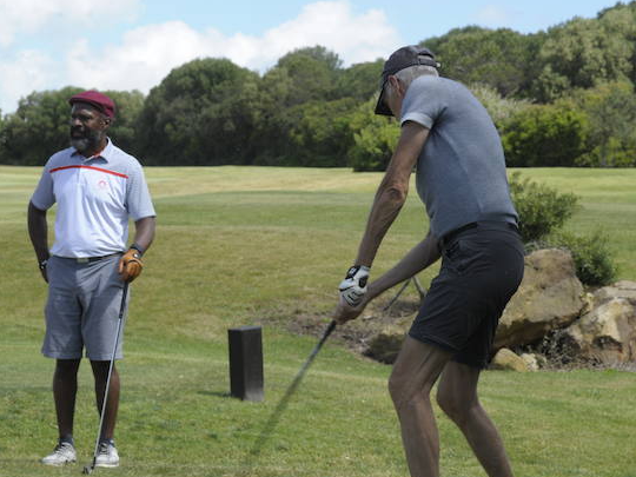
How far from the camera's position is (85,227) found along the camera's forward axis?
27.8 ft

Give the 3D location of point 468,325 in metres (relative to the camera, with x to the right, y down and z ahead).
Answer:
(0.66, 0.38, 5.25)

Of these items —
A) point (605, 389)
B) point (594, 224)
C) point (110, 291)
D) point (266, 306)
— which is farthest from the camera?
point (594, 224)

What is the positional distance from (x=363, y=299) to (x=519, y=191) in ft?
57.2

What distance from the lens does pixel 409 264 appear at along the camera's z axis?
570 cm

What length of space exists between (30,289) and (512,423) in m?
14.0

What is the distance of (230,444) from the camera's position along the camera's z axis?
425 inches

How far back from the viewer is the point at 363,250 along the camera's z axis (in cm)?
539

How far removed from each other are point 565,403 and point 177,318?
31.2 feet

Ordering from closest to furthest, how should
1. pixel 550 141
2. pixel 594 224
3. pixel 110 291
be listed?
1. pixel 110 291
2. pixel 594 224
3. pixel 550 141

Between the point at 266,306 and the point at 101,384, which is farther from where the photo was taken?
the point at 266,306

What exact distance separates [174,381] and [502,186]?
8.40m

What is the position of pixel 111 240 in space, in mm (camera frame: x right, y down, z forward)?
(-1497, 17, 8591)

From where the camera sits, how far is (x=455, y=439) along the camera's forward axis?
1163cm

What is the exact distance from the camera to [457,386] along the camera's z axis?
18.1ft

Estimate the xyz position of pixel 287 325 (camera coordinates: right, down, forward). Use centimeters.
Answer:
(-53, 155, 2108)

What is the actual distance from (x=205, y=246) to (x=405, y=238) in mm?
4739

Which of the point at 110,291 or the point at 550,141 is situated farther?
the point at 550,141

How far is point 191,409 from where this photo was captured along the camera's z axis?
38.3 feet

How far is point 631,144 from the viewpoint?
68584 mm

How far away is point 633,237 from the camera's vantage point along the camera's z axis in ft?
88.8

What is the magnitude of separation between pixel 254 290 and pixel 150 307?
2.16 metres

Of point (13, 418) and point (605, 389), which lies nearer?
point (13, 418)
